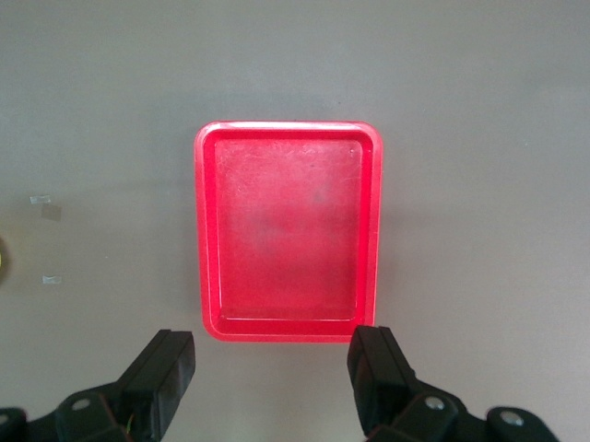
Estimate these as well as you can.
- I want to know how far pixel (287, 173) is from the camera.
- roughly 21.1 inches
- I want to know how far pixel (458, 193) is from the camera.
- roughly 21.1 inches
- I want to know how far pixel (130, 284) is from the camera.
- roughly 22.6 inches
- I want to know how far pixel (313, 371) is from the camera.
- roughly 23.5 inches
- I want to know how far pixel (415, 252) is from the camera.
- roughly 21.9 inches
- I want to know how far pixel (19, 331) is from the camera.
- roughly 23.4 inches
